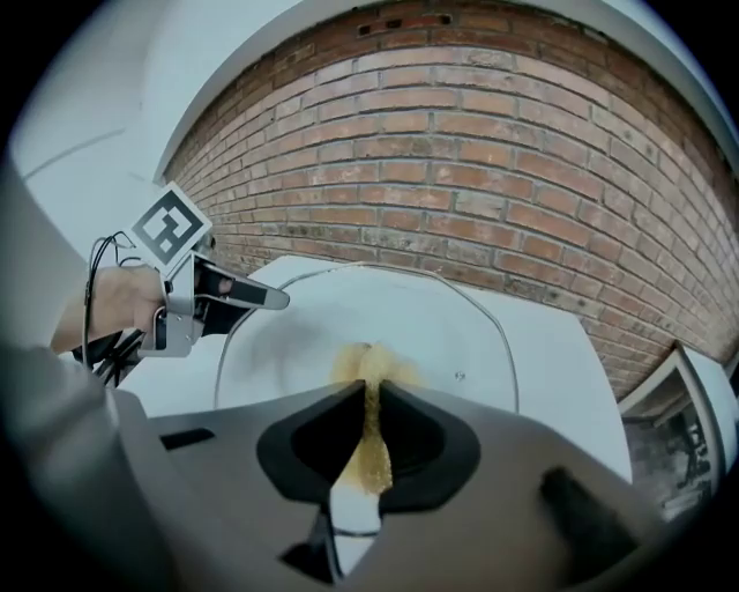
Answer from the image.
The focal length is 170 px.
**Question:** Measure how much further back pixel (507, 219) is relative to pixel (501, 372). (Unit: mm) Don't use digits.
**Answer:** One hundred thirty-three millimetres.

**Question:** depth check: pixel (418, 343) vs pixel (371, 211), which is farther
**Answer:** Pixel (371, 211).

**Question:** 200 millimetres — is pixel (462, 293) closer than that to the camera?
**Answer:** No.

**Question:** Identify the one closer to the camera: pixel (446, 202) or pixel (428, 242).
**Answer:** Pixel (446, 202).

